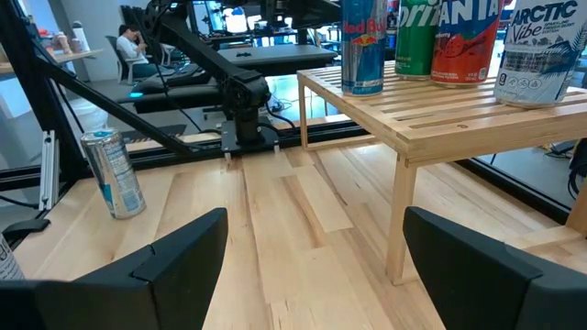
[request] Which sideways direction, left or right, would bring the gripper nearer to the slim Red Bull can at (361, 74) as the camera sees it?
[reply] right
[request] Moving leftward in the image from the green can at (410, 68), is the gripper heading away from or toward the silver can at (105, 148)?
[reply] toward
[request] Which is horizontally closer to the image's left edge, the slim Red Bull can at (361, 74) or the silver can at (105, 148)?
[reply] the silver can
